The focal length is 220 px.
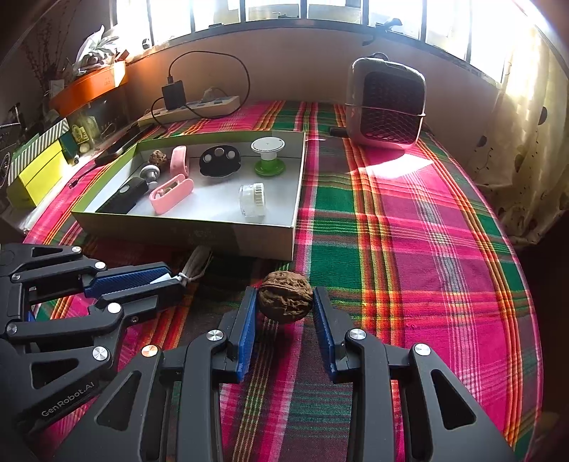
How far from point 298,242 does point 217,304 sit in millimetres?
76

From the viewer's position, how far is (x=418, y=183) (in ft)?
0.739

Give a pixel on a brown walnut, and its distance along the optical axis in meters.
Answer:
(286, 300), 0.108 meters

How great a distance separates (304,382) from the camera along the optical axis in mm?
103

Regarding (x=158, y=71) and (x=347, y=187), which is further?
(x=158, y=71)

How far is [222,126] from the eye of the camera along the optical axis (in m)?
0.340

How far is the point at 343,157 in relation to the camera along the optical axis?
0.846 ft

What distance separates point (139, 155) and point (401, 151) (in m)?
0.395

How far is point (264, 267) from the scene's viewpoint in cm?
15.3

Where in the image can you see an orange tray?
[89,85]

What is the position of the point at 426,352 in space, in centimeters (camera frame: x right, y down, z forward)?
(5.4, 4.3, 6.1)

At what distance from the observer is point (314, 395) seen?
0.322ft

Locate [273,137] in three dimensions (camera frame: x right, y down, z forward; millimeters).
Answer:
(-11, -114, 228)

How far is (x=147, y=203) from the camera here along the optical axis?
8.03 inches

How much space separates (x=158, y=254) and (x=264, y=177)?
129 mm

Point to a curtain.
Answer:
(526,143)

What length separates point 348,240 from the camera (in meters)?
0.169

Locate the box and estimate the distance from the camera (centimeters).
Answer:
(220,232), 14.0 centimeters

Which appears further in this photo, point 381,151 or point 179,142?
point 381,151

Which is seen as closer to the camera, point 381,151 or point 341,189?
point 341,189

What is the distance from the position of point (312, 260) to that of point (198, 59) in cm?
57.5
